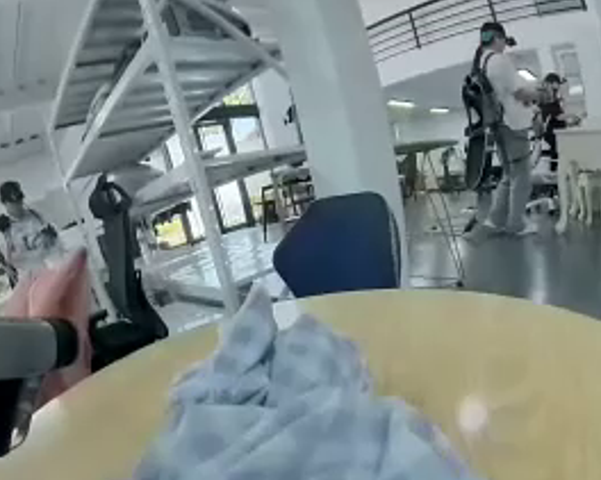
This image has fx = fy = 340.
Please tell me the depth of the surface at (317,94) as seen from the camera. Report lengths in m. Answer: 1.249 m.
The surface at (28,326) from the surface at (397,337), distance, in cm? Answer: 29.9 cm.
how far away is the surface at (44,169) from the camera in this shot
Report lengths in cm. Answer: 470.4 cm.
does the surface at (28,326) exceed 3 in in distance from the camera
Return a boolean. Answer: True
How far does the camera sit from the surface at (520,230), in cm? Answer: 278.9 cm.
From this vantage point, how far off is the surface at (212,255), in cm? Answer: 111.1 cm.
